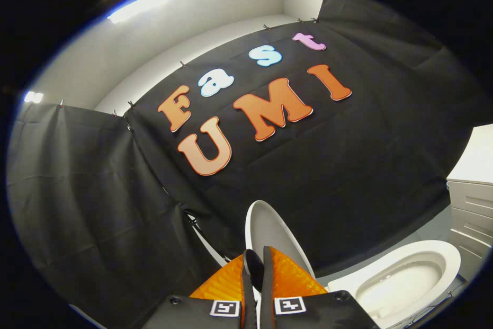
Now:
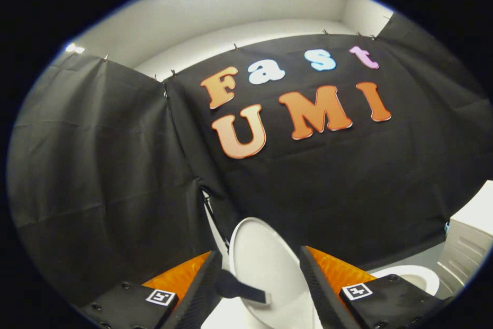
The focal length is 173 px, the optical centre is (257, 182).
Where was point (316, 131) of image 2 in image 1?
[279, 127]
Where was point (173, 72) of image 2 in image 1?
[130, 104]
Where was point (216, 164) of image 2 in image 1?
[193, 185]
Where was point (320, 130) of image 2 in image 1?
[282, 125]
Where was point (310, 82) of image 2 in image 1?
[260, 81]
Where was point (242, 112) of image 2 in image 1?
[202, 128]
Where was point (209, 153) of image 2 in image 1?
[183, 176]
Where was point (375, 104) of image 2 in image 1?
[332, 84]
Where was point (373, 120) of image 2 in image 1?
[333, 101]
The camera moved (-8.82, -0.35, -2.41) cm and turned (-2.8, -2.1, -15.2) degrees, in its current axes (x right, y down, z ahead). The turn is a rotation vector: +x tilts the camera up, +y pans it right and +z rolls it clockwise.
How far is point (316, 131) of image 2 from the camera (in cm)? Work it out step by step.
Same point in image 1: (279, 127)
Lens distortion: too large to triangulate
Depth by eye: about 85.9 cm
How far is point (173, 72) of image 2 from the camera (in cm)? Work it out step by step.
Same point in image 1: (130, 104)
Lens distortion: too large to triangulate
Depth by eye: about 101.7 cm
